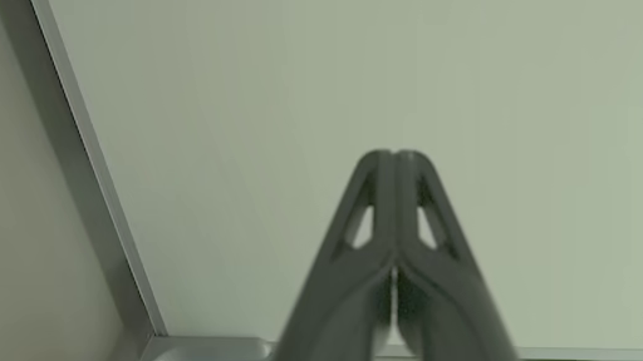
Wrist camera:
- Relative to the camera, is the spot at pixel (x=185, y=94) farther off than the spot at pixel (x=598, y=43)? Format: JSON
- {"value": true}
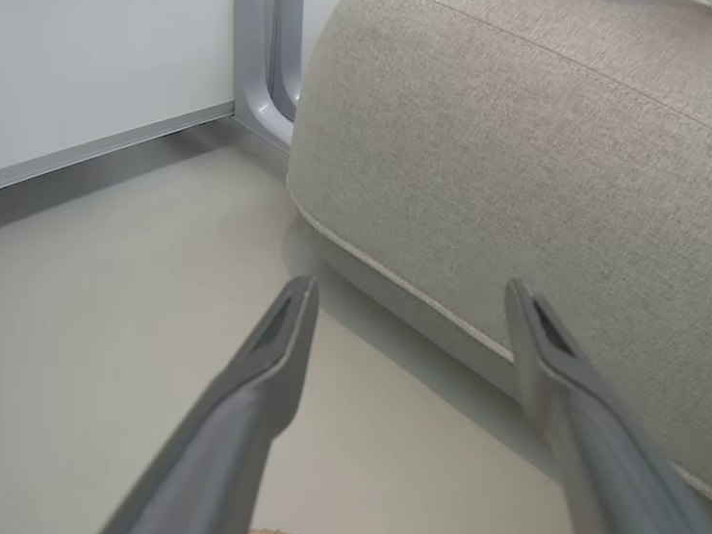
- Relative to the camera, is the spot at pixel (x=104, y=249) farther off than the spot at pixel (x=190, y=440)? Format: JSON
- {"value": true}
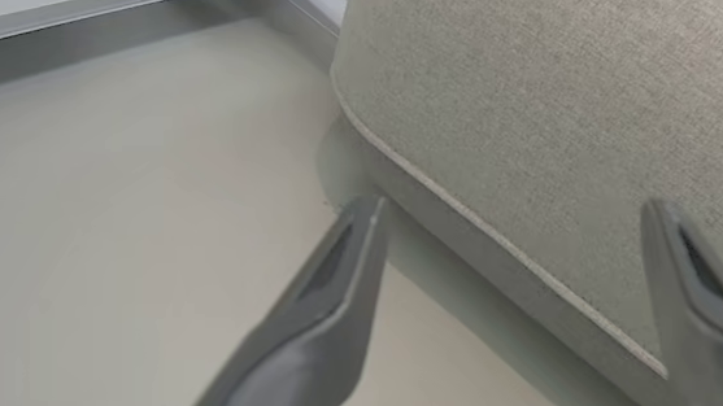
- Relative to the camera, is the spot at pixel (x=249, y=384) farther off than the spot at pixel (x=438, y=88)? Format: JSON
- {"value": false}
